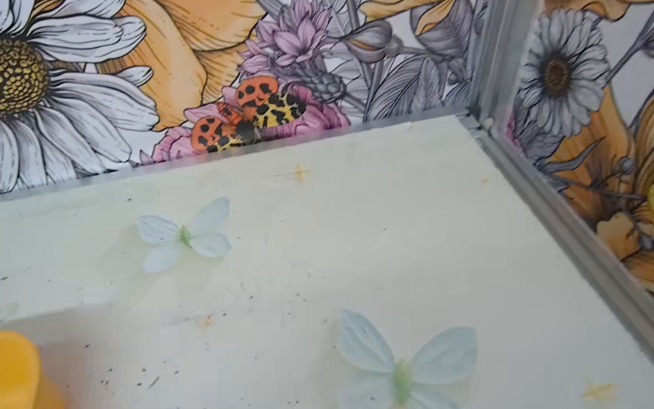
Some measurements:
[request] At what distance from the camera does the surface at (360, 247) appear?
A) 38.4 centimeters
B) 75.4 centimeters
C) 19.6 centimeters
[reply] A)
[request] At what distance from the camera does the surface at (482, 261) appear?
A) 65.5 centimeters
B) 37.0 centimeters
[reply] B)
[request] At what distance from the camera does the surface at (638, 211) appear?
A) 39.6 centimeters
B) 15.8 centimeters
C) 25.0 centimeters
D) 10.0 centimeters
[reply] A)
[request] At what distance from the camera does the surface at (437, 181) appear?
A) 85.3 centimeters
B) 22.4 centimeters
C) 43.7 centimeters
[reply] C)
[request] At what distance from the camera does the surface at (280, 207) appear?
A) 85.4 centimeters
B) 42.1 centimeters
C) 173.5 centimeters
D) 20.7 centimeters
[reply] B)
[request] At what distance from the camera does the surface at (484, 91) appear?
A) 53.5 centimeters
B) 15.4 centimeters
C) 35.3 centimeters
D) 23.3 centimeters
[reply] A)
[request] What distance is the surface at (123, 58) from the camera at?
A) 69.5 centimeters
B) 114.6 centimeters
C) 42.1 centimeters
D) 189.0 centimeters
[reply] C)
